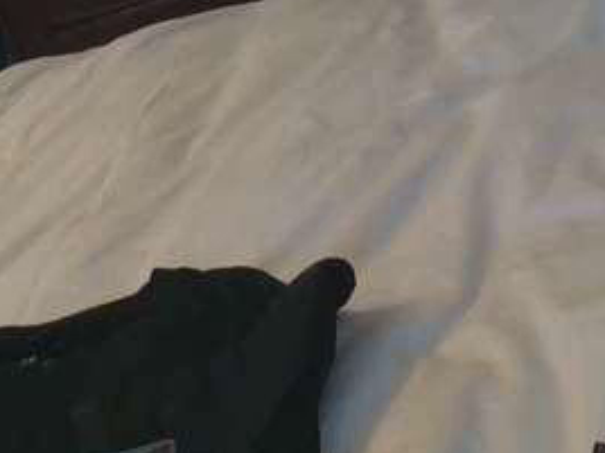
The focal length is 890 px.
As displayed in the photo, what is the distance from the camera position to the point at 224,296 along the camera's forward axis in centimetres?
60.1

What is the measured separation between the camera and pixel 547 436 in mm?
412

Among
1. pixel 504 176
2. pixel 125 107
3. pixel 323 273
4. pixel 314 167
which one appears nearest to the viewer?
pixel 323 273

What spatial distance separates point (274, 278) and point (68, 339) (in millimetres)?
154

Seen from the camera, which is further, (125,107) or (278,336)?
(125,107)

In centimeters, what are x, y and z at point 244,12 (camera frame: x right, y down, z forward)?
(-9.8, -37.0, 155.1)

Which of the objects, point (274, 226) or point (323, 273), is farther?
point (274, 226)

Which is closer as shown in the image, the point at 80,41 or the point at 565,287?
the point at 565,287

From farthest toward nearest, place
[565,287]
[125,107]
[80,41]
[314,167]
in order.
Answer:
[80,41] → [125,107] → [314,167] → [565,287]

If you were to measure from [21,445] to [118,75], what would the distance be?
877 mm

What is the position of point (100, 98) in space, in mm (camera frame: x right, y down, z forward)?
(-275, -175, 1231)

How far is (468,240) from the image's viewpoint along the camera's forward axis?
1.967 feet

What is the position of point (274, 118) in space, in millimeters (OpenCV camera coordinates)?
(-29, -114, 943)

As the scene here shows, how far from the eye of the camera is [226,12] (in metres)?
1.61

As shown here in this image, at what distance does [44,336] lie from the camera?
63.8 centimetres

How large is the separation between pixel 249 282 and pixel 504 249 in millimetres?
172

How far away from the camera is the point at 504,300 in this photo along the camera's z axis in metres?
0.52

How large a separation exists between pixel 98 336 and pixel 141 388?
9.7 cm

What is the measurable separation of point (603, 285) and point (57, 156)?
0.73 meters

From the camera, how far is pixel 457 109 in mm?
784

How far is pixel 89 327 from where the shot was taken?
0.63 metres

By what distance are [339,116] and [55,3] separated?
8.319 feet

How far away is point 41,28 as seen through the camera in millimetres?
3187
